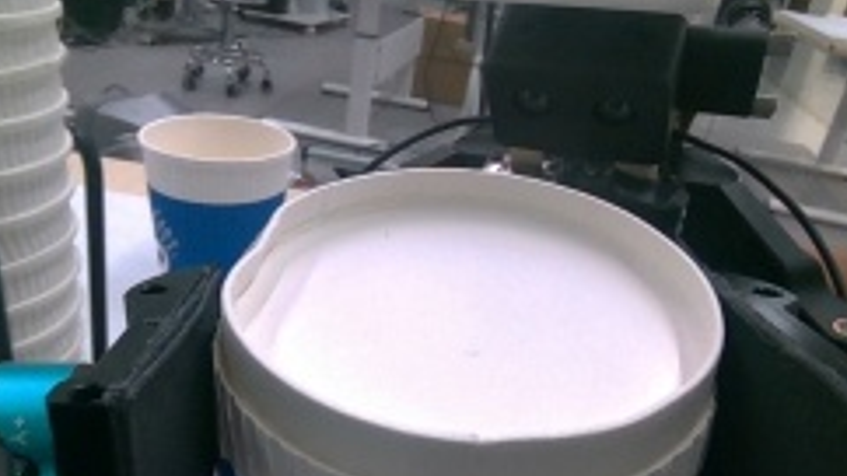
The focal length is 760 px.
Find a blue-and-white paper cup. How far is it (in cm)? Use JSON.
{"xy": [470, 337], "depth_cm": 9.1}
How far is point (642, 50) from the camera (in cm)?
15.6
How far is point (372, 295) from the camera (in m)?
0.10
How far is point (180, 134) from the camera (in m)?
0.40
